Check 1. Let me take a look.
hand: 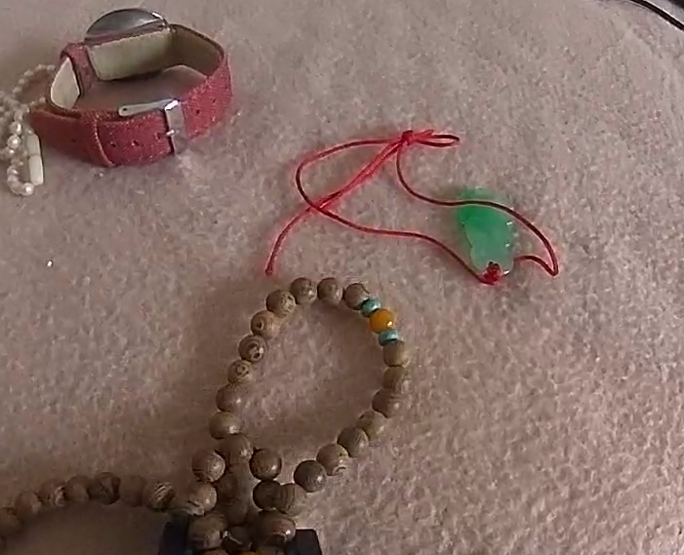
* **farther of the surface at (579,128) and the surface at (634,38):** the surface at (634,38)
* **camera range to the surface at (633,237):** 7.1 inches
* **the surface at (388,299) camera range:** 6.0 inches
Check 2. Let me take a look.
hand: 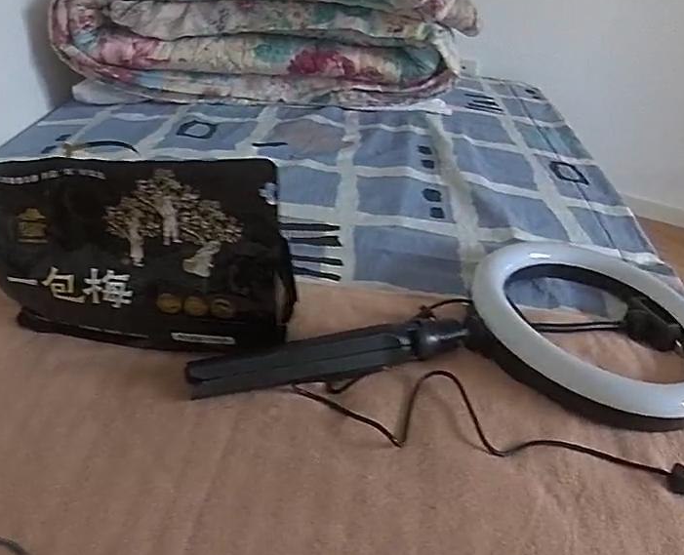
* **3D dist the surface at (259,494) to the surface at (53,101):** 40.0 inches
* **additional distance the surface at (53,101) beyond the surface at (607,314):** 19.8 inches
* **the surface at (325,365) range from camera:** 16.5 inches
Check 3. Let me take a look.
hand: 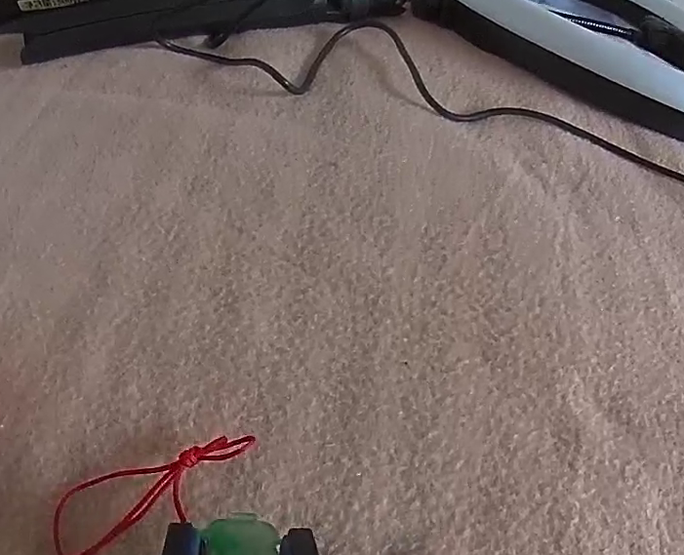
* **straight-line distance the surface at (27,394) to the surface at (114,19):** 8.3 inches
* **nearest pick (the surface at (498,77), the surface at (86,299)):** the surface at (86,299)
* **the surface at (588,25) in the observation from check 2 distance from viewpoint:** 52.5 inches
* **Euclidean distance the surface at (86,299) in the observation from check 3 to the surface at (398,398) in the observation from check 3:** 3.9 inches
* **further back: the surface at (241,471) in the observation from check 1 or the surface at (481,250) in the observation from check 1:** the surface at (481,250) in the observation from check 1
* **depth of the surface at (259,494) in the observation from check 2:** 13.3 inches
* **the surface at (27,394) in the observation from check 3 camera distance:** 5.9 inches
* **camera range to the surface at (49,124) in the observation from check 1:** 6.5 inches
